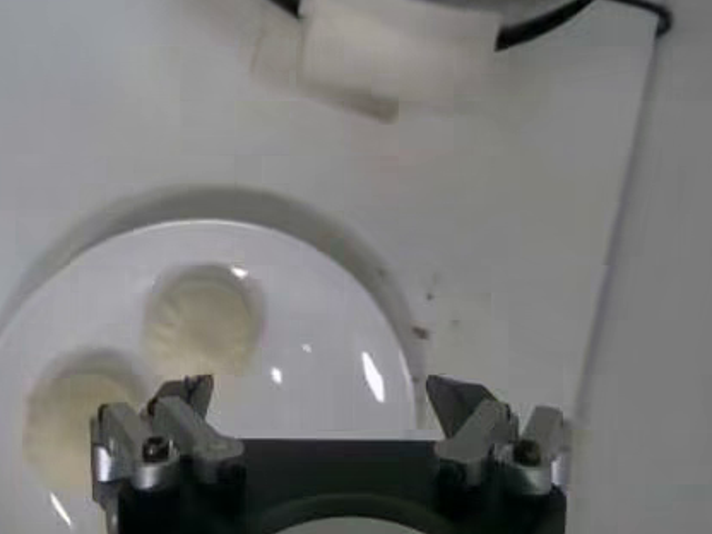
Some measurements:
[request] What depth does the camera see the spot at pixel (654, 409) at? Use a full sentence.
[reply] The camera is separated from the spot at pixel (654, 409) by 459 mm.
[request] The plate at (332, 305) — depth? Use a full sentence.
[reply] In camera coordinates, the plate at (332, 305) has a depth of 420 mm.
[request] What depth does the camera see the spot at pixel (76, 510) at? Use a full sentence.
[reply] The range from the camera to the spot at pixel (76, 510) is 389 mm.
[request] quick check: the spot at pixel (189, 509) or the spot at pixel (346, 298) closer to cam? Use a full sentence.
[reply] Comparing the spot at pixel (189, 509) and the spot at pixel (346, 298), the smaller distance from the camera belongs to the spot at pixel (189, 509).
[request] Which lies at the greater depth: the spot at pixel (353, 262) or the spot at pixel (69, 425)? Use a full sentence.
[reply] Looking at the spot at pixel (353, 262) and the spot at pixel (69, 425), the one further back is the spot at pixel (353, 262).
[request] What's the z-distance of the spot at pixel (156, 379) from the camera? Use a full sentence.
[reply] The range from the camera to the spot at pixel (156, 379) is 400 mm.
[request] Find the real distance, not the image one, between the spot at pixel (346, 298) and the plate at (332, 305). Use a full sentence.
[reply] The straight-line distance between the spot at pixel (346, 298) and the plate at (332, 305) is 12 mm.
